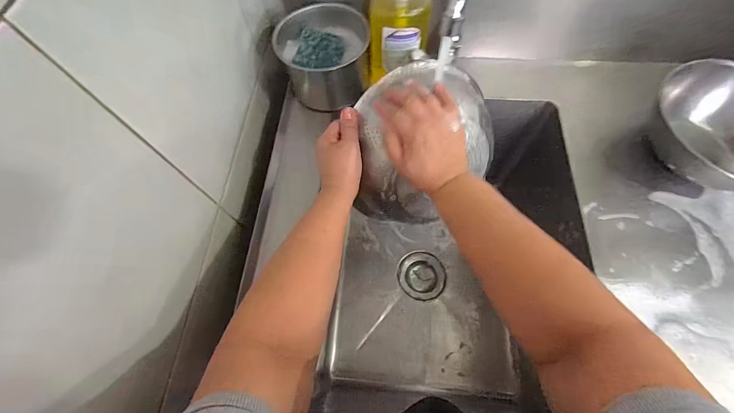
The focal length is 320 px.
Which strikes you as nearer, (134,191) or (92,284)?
(92,284)

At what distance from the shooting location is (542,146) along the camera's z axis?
612mm

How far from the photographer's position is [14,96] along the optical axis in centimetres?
21.7

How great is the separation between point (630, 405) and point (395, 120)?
1.062 feet

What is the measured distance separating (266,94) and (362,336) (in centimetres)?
56.2

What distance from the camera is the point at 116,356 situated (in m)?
0.307

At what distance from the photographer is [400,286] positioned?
76.5 cm

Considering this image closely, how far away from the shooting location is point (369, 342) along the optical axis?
719mm

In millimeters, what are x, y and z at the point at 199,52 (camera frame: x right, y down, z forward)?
(-224, -207, 427)

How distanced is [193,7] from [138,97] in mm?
163

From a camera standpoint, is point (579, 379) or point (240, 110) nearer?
point (579, 379)

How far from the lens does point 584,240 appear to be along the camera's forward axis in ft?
1.566

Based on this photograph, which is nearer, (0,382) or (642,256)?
(0,382)

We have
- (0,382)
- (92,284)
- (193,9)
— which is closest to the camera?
(0,382)

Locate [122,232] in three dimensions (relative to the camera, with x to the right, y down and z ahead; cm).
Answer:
(-24.5, 2.6, 31.8)

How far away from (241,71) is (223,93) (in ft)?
0.259

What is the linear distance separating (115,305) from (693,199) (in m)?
0.796

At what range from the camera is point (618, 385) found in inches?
8.98

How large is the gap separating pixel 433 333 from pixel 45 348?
643 mm

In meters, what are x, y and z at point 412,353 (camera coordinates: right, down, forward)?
(0.101, 0.327, 0.705)

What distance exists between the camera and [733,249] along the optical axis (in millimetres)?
463

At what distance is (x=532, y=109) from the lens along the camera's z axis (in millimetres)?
607

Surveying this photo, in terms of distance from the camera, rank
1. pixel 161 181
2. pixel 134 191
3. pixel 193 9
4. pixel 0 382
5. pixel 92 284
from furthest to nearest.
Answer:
pixel 193 9 > pixel 161 181 > pixel 134 191 > pixel 92 284 > pixel 0 382
